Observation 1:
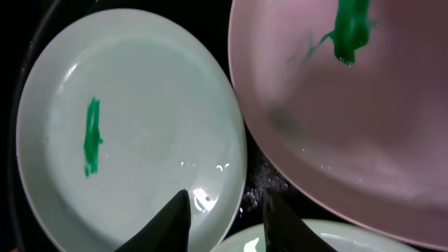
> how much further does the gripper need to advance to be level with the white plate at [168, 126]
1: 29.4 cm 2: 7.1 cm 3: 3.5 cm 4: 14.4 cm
2
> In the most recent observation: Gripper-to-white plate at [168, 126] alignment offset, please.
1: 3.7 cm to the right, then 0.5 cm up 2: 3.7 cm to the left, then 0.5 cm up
2
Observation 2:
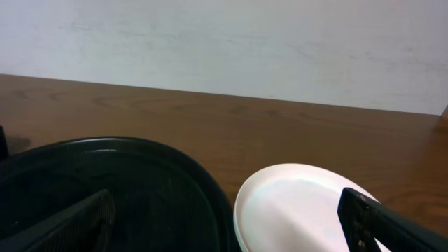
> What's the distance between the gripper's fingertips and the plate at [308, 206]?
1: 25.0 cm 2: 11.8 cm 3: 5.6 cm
1
